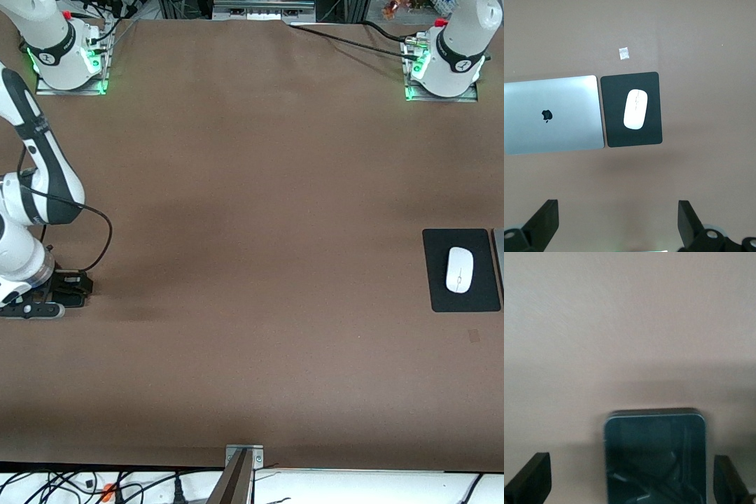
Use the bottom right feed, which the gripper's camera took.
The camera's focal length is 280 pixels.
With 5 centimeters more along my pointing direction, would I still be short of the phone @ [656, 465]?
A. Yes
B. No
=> B. No
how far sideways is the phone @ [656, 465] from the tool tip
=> Right: 1.4 centimeters
